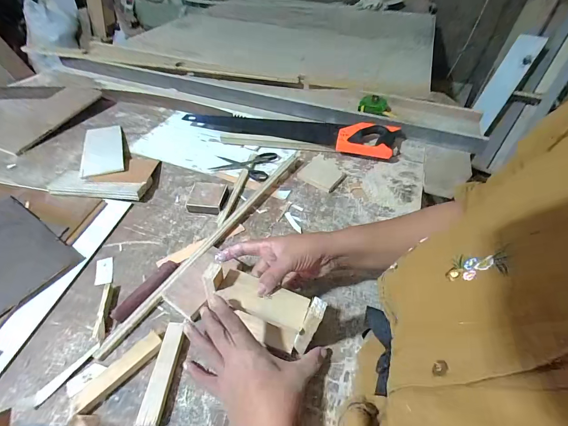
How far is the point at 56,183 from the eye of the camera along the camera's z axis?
0.559 meters

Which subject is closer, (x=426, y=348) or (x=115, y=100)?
(x=426, y=348)

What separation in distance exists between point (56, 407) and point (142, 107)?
2.363 ft

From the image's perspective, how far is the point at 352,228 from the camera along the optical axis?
0.381 meters

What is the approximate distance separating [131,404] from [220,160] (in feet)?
1.529

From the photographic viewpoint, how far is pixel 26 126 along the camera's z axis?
698mm

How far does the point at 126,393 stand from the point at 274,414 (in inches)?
7.05

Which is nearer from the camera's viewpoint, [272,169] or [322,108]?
[272,169]

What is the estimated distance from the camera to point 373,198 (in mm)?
576

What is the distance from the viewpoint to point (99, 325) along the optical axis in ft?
1.219

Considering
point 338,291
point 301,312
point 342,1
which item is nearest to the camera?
point 301,312

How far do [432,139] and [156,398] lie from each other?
0.737 meters

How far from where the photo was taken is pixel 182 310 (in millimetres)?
395

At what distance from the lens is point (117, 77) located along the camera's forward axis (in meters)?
0.926

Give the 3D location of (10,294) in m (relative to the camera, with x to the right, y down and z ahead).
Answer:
(-0.381, 0.113, 0.402)

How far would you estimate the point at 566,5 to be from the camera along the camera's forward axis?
50.96 inches

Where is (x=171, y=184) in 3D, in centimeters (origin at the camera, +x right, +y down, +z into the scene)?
(-23.0, -6.0, 59.1)

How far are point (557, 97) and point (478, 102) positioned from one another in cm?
34.8

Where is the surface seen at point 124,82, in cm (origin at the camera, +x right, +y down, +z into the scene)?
(-50.7, -41.7, 91.8)

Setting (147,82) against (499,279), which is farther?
(147,82)

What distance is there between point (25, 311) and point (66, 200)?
0.729ft

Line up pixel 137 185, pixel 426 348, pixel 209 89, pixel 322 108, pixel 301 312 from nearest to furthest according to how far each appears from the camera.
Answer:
1. pixel 426 348
2. pixel 301 312
3. pixel 137 185
4. pixel 322 108
5. pixel 209 89

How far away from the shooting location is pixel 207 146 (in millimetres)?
695
